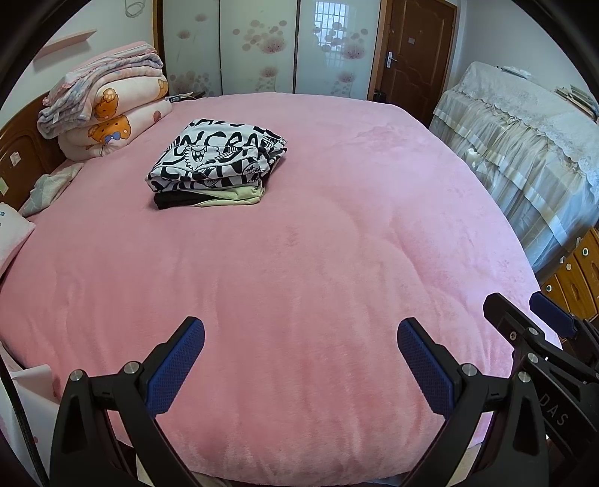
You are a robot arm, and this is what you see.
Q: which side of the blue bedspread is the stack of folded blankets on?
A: Left side, but the bedspread is pink.
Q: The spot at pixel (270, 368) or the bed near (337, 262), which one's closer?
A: The spot at pixel (270, 368)
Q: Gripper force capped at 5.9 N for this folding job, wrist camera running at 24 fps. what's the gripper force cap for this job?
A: 5.9 N
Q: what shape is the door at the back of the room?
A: The door is a tall rectangle.
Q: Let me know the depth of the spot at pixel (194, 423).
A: 208 mm
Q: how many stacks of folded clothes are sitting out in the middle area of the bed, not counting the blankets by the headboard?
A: There is one stack of folded clothes.
